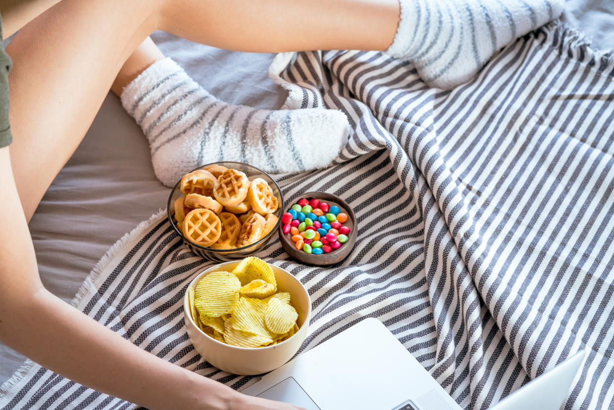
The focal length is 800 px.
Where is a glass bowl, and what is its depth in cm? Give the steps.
Position in the image: (237, 251)
Edge pixels: (186, 244), (277, 184)
Apparent span = √((277 - 186)² + (244 - 184)²) = 109 px
Actual span ≈ 13.2 cm
Depth = focal length × actual span / apparent span = 800 × 13.2 / 109 = 96.9 cm
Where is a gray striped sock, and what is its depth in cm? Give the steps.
Position in the image: (226, 128)
Edge pixels: (125, 108), (341, 149)
Apparent span = √((341 - 125)² + (149 - 108)²) = 220 px
Actual span ≈ 29.4 cm
Depth = focal length × actual span / apparent span = 800 × 29.4 / 220 = 106.9 cm
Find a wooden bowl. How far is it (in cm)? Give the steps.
Position in the image: (323, 256)
Edge pixels: (298, 260), (346, 203)
Apparent span = √((346 - 298)² + (260 - 203)²) = 75 px
Actual span ≈ 9.2 cm
Depth = focal length × actual span / apparent span = 800 × 9.2 / 75 = 98.1 cm
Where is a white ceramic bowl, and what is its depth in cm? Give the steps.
Position in the image: (256, 354)
Edge pixels: (198, 351), (310, 307)
Apparent span = √((310 - 198)² + (351 - 307)²) = 120 px
Actual span ≈ 12.9 cm
Depth = focal length × actual span / apparent span = 800 × 12.9 / 120 = 86.0 cm
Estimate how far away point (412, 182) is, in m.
1.044
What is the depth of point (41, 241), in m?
0.995
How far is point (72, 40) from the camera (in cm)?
91.7
